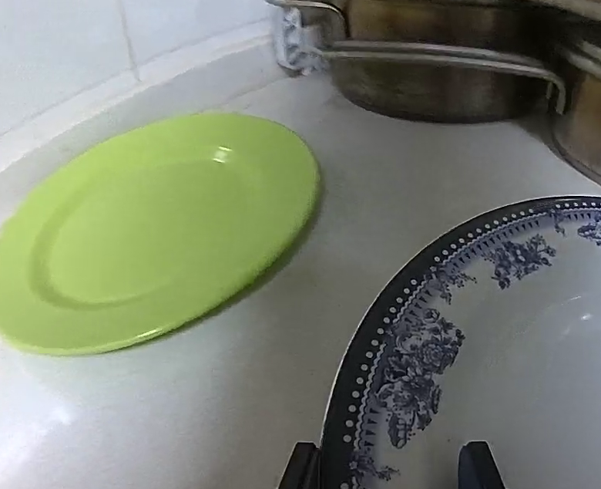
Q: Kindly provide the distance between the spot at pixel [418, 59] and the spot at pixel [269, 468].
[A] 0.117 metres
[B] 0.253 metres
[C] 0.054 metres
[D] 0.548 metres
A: [B] 0.253 metres
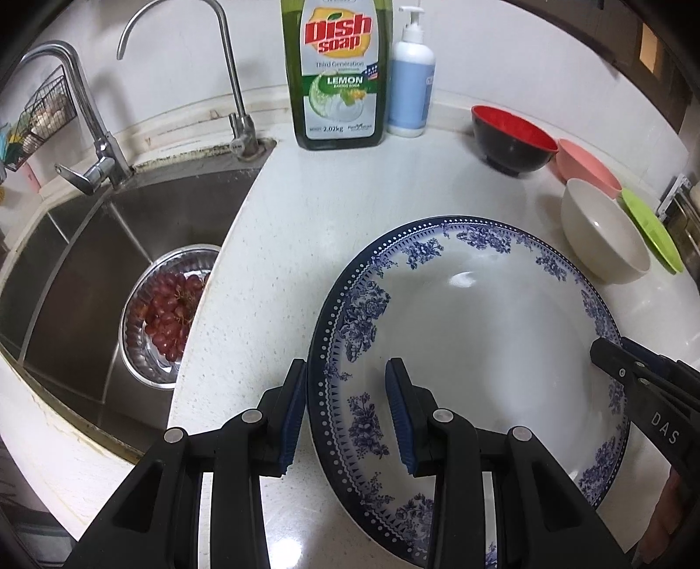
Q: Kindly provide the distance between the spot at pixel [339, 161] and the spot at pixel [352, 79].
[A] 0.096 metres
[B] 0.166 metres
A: [A] 0.096 metres
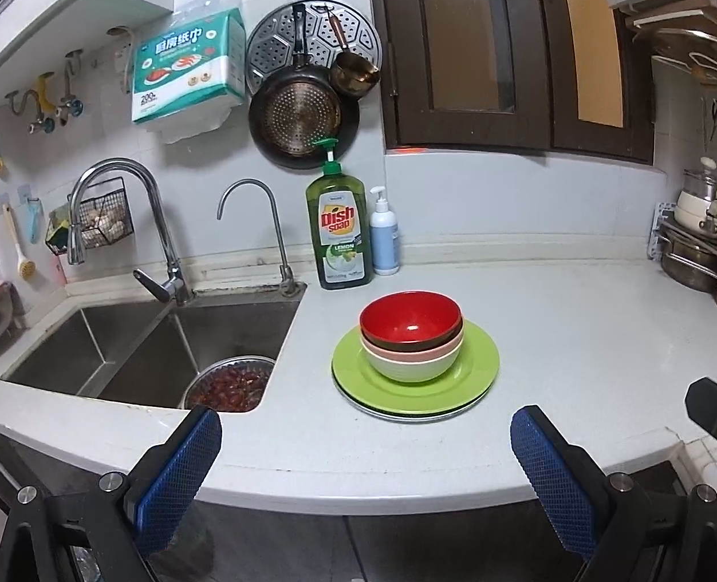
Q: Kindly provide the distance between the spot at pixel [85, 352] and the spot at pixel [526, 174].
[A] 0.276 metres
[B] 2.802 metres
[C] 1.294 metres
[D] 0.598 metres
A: [C] 1.294 metres
